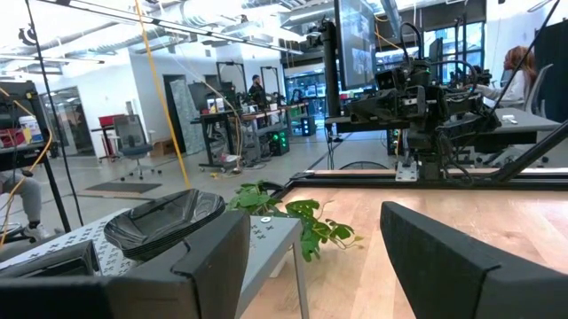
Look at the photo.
<question>Depth check: which is nearer the camera, the spot at (294,25) or the spot at (16,173)?</question>
<answer>spot at (16,173)</answer>
<question>Which of these two is further from the camera: the spot at (209,294), the spot at (47,35)?</question>
<answer>spot at (47,35)</answer>
<question>Measure the spot at (209,294) to the spot at (16,173), straight line. (in metres) Roughly is fine. Digits only.</question>
<answer>3.2</answer>
<question>farther from camera: the spot at (374,231) or the spot at (117,174)?</question>
<answer>spot at (117,174)</answer>
